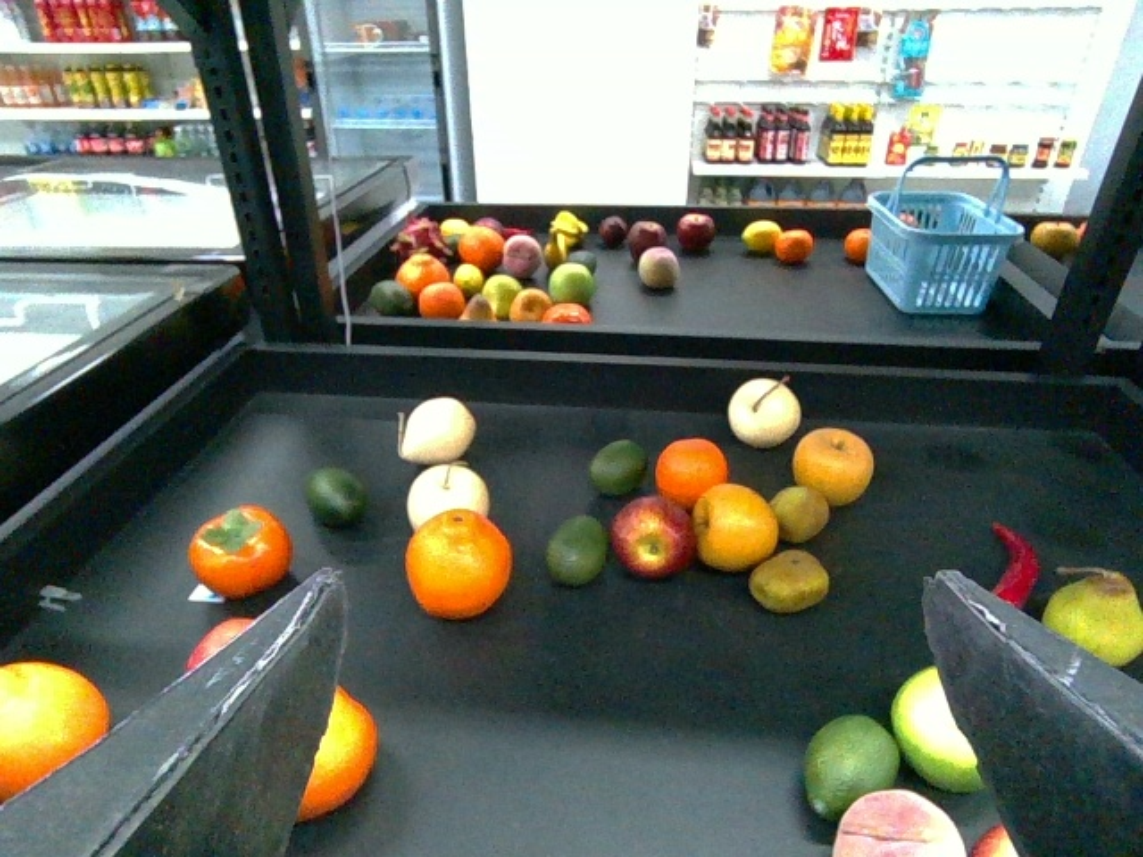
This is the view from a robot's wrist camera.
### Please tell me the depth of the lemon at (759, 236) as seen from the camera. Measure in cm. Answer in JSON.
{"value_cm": 182.2}

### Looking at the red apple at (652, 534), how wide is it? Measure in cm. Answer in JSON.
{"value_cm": 8.1}

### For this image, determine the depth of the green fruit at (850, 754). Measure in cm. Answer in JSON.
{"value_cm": 50.0}

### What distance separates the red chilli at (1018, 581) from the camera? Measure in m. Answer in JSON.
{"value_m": 0.685}

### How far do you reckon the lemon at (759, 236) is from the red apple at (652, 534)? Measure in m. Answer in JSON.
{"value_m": 1.338}

